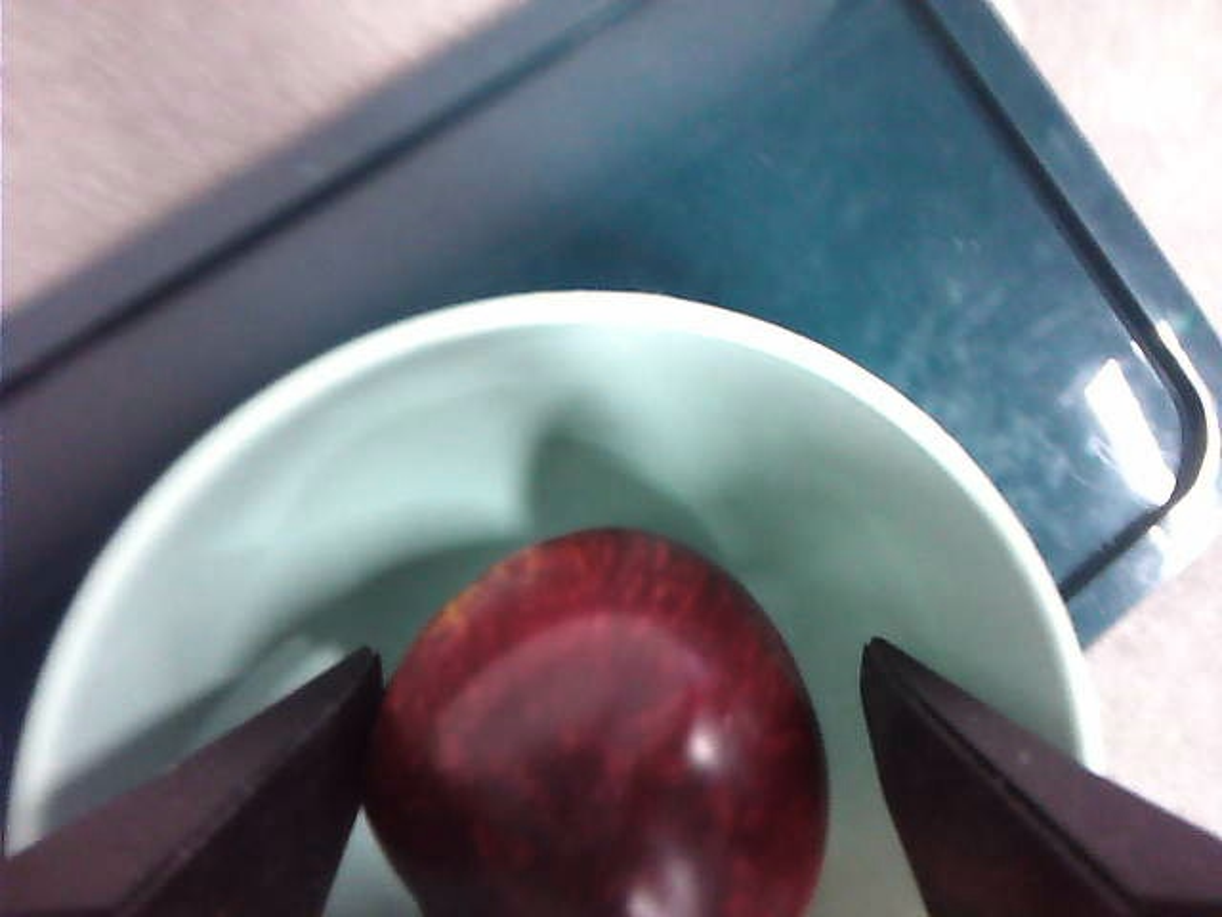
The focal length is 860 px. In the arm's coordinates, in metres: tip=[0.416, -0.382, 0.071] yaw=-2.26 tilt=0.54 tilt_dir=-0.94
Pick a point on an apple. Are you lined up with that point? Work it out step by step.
Apple: pixel (596, 746)
Where the gripper would land: (632, 668)
Offset right in the image ≈ -0.008 m
Offset up in the image ≈ -0.006 m
Image right, in the arm's axes = (cos(yaw), sin(yaw)) = (cos(-2.26), sin(-2.26)) = (-0.636, -0.772)
Image up, in the arm's axes = (-sin(yaw), cos(yaw)) = (0.772, -0.636)
Move = offset right · image right + offset up · image up = -0.008 · (-0.636, -0.772) + (-0.006) · (0.772, -0.636) = (0.000, 0.010) m
Target = tip + move = (0.416, -0.382) + (0.000, 0.010) = (0.416, -0.372) m
Distance to move = √(0.000² + 0.010²) = 0.010 m
Lined up (within 0.02 m)? 0.010 < 0.02, so yes
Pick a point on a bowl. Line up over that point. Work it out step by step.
Bowl: pixel (464, 434)
Where the gripper would land: (632, 668)
Offset right in the image ≈ -0.025 m
Offset up in the image ≈ 0.035 m
Image right, in the arm's axes = (cos(yaw), sin(yaw)) = (cos(-2.26), sin(-2.26)) = (-0.636, -0.772)
Image up, in the arm's axes = (-sin(yaw), cos(yaw)) = (0.772, -0.636)
Move = offset right · image right + offset up · image up = -0.025 · (-0.636, -0.772) + 0.035 · (0.772, -0.636) = (0.043, -0.003) m
Target = tip + move = (0.416, -0.382) + (0.043, -0.003) = (0.459, -0.385) m
Distance to move = √(0.043² + (-0.003)²) = 0.043 m
Already lined up (within 0.02 m)? 0.043 ≥ 0.02, so no
